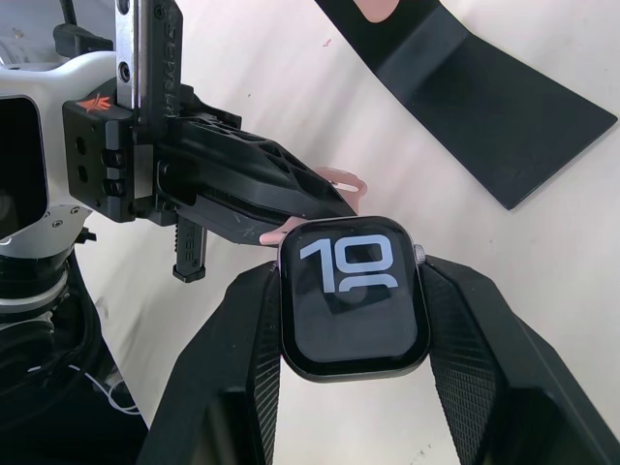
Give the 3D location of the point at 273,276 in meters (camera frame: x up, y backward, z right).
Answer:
(-0.011, -0.093, -0.009)

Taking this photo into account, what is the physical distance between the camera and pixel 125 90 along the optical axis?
13.2 centimetres

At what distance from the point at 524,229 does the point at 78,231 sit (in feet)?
0.85

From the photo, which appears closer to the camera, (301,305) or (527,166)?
(301,305)

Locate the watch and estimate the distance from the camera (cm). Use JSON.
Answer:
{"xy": [353, 294], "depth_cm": 9.1}

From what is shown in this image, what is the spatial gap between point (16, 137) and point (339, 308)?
0.12m

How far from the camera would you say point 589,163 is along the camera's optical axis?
0.16 metres

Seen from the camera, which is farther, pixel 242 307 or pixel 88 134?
pixel 88 134

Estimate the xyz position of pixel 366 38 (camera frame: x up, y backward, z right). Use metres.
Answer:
(0.097, -0.189, 0.028)

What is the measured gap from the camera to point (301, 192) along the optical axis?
116 mm

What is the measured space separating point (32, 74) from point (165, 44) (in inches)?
1.83

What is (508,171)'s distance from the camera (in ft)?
0.57

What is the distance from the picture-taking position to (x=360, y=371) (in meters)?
0.09

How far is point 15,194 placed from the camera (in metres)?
0.13

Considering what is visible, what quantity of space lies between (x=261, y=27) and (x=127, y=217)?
295 millimetres

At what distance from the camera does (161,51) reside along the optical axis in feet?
0.42

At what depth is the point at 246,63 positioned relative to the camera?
36.0 cm

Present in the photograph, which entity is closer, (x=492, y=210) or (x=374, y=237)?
(x=374, y=237)
